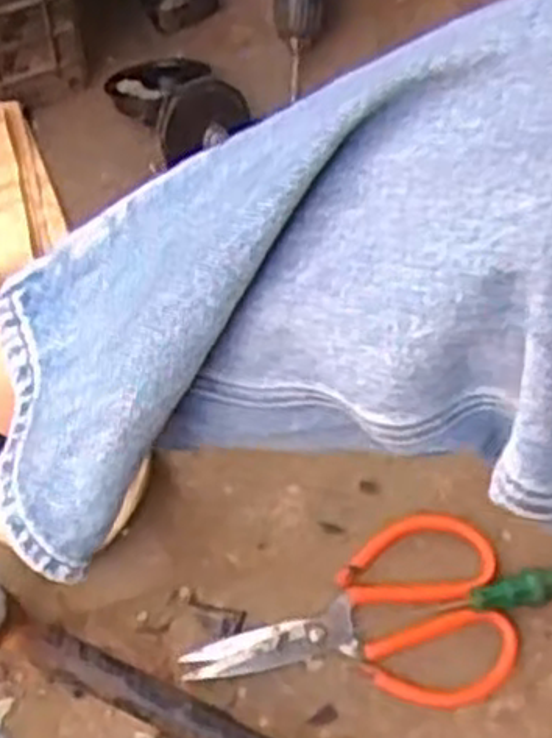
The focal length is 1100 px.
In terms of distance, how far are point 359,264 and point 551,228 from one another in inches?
2.49

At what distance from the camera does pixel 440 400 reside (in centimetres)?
33.6

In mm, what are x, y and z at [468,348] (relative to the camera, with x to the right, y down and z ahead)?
(55, -6, 315)

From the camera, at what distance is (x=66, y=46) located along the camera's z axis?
2.192 ft

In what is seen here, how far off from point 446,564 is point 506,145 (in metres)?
0.424

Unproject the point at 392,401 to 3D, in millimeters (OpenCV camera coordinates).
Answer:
(35, 10, 338)

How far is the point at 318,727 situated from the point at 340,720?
0.55 inches

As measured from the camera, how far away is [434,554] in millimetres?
669

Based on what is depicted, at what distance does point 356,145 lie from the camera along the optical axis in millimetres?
320

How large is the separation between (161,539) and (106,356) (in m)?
0.273

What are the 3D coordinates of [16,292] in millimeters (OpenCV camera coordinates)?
(-117, -34, 490)

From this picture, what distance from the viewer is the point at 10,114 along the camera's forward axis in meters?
0.686

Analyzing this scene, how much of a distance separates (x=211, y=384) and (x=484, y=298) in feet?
0.471

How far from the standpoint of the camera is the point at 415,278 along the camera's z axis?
308mm

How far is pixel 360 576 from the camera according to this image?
2.173 feet

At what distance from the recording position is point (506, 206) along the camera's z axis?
286 millimetres

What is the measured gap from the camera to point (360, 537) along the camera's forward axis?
0.670 meters
